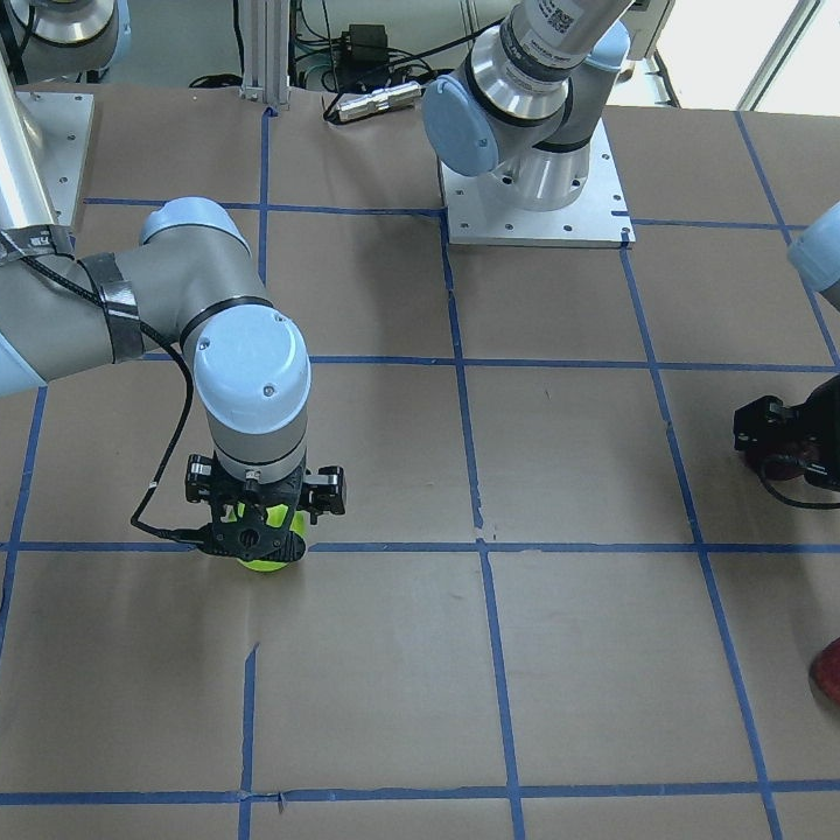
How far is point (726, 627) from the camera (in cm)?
83.4
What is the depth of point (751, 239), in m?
1.10
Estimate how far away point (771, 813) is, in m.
0.75
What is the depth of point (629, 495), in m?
0.91
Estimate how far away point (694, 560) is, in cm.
86.7
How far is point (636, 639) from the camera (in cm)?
82.4
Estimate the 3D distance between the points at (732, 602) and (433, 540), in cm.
31.4
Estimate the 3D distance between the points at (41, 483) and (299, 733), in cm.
37.8
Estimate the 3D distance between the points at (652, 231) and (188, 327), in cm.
77.9
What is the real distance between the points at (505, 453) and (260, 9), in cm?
66.5
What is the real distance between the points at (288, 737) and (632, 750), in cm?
32.6
